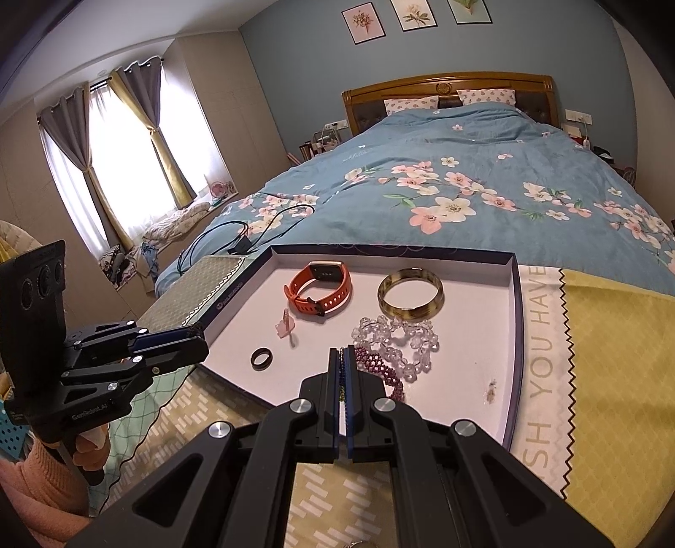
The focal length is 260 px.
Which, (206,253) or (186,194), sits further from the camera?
(186,194)

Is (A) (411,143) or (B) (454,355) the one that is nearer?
(B) (454,355)

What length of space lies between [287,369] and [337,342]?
0.164ft

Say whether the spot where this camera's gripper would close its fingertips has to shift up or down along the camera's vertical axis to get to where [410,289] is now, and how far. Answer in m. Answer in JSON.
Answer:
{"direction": "up", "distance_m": 0.039}

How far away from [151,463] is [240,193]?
2.542 m

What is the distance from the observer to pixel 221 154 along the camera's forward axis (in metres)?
2.015

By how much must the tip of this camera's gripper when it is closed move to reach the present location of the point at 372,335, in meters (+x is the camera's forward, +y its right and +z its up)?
(0.087, 0.027, 0.000)

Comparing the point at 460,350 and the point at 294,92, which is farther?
the point at 294,92

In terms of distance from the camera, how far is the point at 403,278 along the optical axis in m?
0.258

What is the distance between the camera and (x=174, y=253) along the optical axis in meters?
1.830

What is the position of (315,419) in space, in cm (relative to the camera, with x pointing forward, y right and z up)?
(7.5, -0.7, -4.1)

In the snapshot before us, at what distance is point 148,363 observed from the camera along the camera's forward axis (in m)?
0.124

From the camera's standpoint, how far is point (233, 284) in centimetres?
29.8

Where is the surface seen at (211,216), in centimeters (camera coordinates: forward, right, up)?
(209.6, -115.7, 68.6)

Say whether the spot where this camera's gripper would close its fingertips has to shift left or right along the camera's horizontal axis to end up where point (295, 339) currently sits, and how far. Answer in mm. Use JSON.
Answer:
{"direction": "left", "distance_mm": 42}

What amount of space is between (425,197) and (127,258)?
2167 millimetres

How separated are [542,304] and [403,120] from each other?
1.799 meters

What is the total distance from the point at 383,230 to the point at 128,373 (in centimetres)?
44.3

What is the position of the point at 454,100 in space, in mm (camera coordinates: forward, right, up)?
(1382, 855, 1419)

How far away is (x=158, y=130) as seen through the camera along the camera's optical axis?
164.7 cm

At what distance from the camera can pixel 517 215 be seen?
0.419 metres

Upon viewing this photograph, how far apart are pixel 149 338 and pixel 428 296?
0.773ft

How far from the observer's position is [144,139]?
1.599 meters

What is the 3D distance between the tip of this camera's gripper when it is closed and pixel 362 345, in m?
0.084

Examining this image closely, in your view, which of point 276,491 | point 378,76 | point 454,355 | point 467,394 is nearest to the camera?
point 276,491

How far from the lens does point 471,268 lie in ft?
0.736

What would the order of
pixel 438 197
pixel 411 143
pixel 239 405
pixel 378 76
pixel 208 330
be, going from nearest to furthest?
1. pixel 239 405
2. pixel 208 330
3. pixel 438 197
4. pixel 411 143
5. pixel 378 76
